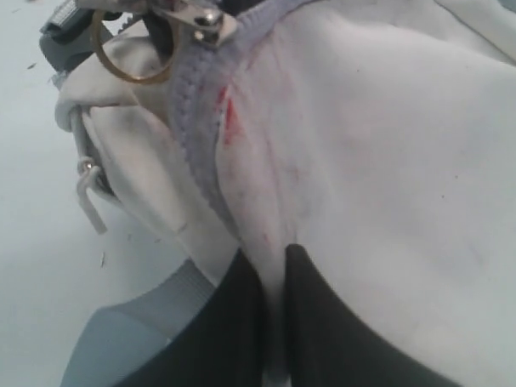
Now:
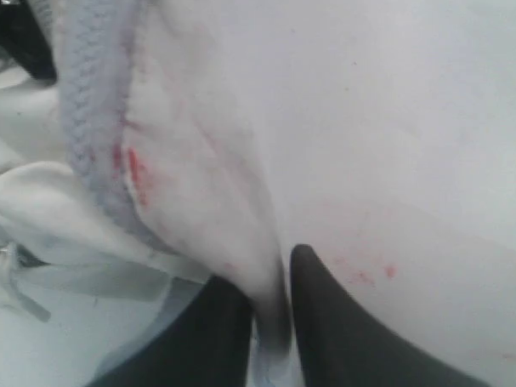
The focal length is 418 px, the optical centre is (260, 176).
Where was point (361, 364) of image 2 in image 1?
on the gripper
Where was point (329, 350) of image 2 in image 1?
on the gripper
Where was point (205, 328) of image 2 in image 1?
on the gripper
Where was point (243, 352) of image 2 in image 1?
on the gripper
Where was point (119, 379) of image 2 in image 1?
on the gripper
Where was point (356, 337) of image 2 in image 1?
on the gripper
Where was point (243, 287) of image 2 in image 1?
on the gripper
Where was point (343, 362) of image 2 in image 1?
on the gripper
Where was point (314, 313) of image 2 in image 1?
on the gripper
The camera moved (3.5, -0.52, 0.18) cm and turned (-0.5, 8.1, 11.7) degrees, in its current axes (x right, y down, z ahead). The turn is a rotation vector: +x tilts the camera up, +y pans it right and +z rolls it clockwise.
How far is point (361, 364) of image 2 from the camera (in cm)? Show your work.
Match in image 1: it moves with the camera, so can't triangulate
Estimated depth: about 6.4 cm
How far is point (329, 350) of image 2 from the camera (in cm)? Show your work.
Match in image 1: it moves with the camera, so can't triangulate
Estimated depth: about 7.0 cm
